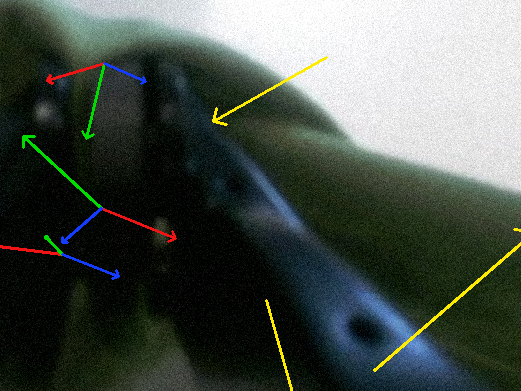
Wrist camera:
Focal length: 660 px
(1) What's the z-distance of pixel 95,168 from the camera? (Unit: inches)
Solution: Somewhere near 3.8 in.
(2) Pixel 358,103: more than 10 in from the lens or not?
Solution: yes
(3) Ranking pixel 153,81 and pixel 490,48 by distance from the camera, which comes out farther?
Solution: Pixel 490,48 is the farther one.
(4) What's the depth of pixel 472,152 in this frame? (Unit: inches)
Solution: That's 19.1 in.
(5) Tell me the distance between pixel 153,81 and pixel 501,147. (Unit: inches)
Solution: Roughly 16.9 in in a straight line.
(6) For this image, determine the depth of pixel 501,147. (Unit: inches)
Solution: Depth: 19.5 in.
